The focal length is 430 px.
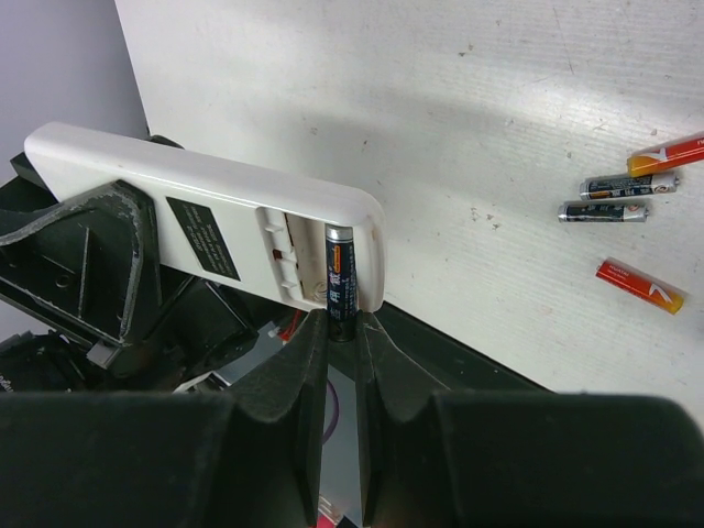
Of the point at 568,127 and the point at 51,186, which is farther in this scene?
the point at 568,127

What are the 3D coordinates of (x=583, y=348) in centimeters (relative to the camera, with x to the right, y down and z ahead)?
(15.5, 5.7, 28.5)

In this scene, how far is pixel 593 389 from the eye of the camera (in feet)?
0.97

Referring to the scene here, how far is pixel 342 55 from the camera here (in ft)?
0.99

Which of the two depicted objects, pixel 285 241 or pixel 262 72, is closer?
pixel 285 241

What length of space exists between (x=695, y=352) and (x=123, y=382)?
355 millimetres

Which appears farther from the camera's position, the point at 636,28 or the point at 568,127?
the point at 568,127

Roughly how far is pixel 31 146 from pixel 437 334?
0.31m

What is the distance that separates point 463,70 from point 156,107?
0.39 m

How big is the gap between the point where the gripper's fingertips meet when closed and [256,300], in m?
0.29

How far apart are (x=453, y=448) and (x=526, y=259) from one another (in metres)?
0.27

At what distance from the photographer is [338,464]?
24.78 inches

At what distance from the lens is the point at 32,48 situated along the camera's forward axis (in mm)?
479

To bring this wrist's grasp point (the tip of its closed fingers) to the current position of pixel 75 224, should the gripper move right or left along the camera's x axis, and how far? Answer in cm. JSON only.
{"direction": "left", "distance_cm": 9.8}

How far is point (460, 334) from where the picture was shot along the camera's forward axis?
13.93 inches

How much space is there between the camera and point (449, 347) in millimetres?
370

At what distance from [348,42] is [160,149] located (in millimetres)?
201

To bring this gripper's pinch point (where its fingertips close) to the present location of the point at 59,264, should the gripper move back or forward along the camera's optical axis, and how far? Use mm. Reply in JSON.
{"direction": "forward", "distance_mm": 39}

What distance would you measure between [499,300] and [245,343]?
0.24 m

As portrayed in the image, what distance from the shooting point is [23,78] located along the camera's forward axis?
18.99 inches

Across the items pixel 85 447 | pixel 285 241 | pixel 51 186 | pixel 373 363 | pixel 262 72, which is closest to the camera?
pixel 85 447

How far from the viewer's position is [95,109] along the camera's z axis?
540mm

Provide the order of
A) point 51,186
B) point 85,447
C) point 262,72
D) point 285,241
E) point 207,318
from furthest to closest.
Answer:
point 207,318
point 262,72
point 51,186
point 285,241
point 85,447

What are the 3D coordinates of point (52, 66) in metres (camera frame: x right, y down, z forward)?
(-0.344, -0.227, 0.495)

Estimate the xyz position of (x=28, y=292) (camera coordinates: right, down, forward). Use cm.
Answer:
(-13.7, 1.3, 18.2)

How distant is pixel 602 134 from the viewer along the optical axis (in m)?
0.22

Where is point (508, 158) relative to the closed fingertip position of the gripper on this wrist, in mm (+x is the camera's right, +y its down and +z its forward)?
(98, -81, 109)
